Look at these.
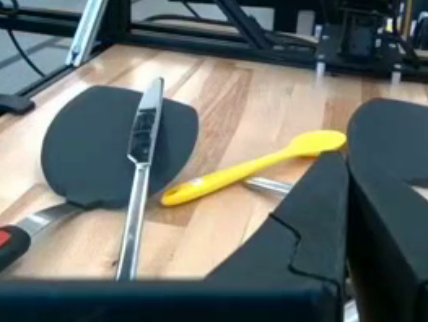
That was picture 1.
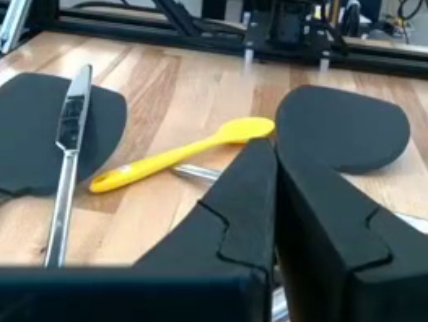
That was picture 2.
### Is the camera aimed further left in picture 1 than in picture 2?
yes

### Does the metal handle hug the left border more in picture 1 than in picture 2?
no

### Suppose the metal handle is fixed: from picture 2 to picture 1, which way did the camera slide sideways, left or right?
left

